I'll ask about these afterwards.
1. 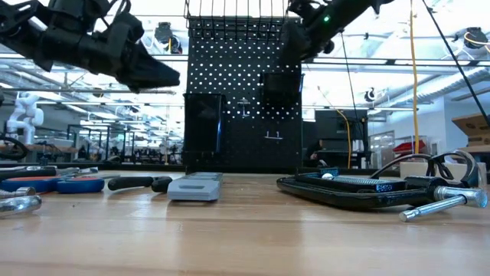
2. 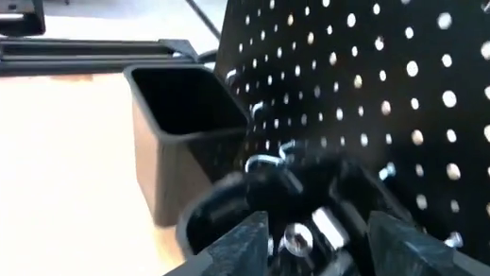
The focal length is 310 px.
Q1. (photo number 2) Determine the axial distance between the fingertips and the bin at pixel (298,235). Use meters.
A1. Measured along the approach axis, the fingertips are short of the bin at pixel (298,235) by 0.06 metres.

